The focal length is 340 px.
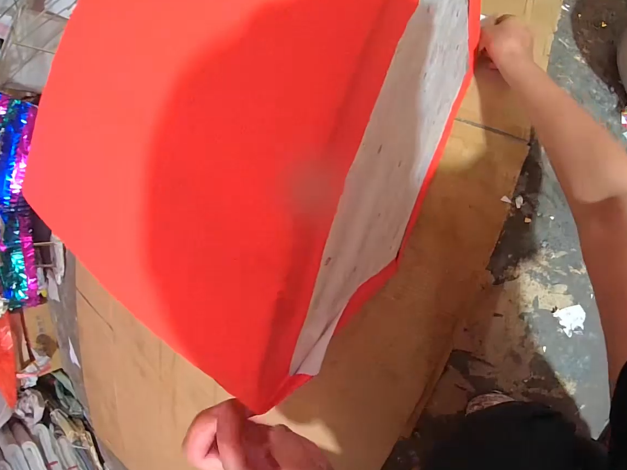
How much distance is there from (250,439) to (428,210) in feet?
1.23

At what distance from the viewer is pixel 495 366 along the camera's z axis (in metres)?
0.41

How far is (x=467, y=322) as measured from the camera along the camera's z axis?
0.43 m

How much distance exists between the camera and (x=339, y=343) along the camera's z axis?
516 millimetres

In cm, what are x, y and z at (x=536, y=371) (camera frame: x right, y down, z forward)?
(32.3, 20.5, 38.7)

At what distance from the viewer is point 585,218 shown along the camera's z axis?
21.7cm

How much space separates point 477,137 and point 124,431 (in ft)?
4.48

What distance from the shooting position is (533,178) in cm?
38.4

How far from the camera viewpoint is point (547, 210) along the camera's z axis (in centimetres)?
37.5

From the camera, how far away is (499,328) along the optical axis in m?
0.41

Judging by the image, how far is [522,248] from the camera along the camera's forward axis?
39.6 centimetres

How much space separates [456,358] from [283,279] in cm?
41.1

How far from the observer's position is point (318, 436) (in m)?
0.55

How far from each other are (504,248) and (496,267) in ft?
0.10

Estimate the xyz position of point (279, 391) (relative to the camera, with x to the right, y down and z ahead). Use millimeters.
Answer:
(-21, 83, 167)

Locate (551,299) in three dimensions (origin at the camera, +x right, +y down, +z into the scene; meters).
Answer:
(0.329, 0.090, 0.377)

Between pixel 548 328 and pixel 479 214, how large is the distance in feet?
0.66
